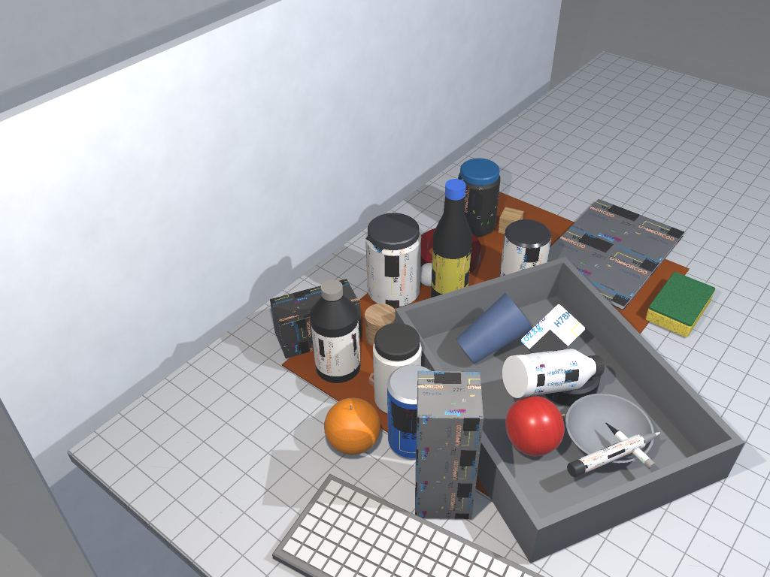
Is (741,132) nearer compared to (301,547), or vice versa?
(301,547)

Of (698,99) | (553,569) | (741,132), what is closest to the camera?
(553,569)

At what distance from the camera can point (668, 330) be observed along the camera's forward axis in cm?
119.4

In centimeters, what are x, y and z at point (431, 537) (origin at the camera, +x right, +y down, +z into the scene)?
(5.7, 30.4, 91.7)

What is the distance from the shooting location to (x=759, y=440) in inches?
40.72

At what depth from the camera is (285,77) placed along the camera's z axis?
1276mm

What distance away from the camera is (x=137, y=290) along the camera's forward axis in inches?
47.69

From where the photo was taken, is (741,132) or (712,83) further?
(712,83)

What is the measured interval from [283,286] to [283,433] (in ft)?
1.695

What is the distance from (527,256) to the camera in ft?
3.917

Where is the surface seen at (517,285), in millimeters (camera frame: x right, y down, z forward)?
(210, -5, 1192)

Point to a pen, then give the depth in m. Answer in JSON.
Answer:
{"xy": [636, 451], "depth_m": 0.971}

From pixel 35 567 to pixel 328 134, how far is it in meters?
1.235

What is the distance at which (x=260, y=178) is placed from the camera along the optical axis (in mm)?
1332

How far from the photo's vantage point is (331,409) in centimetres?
100.9

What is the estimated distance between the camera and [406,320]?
110.9cm

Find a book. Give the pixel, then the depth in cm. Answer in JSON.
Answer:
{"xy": [616, 249], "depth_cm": 132.7}

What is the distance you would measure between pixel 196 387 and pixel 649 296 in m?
0.744

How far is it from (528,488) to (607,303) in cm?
31.9
